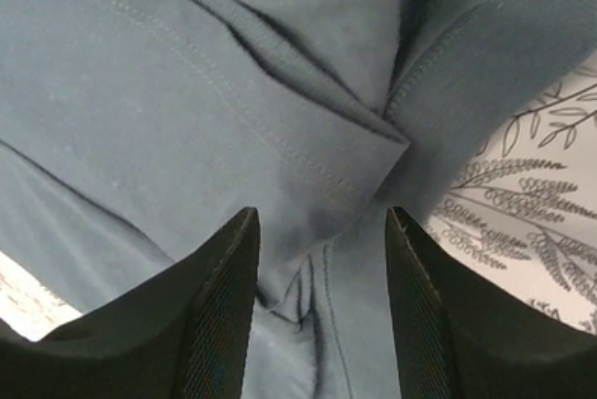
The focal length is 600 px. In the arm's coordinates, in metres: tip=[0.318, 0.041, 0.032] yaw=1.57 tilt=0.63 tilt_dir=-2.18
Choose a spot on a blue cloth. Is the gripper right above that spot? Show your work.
Blue cloth: pixel (149, 6)
Spot straight below the gripper: (334, 206)
Error right in the image ≈ -0.051 m
Error up in the image ≈ 0.046 m
Image right, in the arm's axes = (cos(yaw), sin(yaw)) = (cos(1.57), sin(1.57)) = (0.001, 1.000)
Image up, in the arm's axes = (-sin(yaw), cos(yaw)) = (-1.000, 0.001)
Move = error right × image right + error up × image up = -0.051 × (0.001, 1.000) + 0.046 × (-1.000, 0.001) = (-0.046, -0.051) m
New position = tip + move = (0.318, 0.041) + (-0.046, -0.051) = (0.272, -0.010) m
Distance to move = √((-0.046)² + (-0.051)²) = 0.069 m
Lined up (within 0.02 m)? 0.069 ≥ 0.02, so no
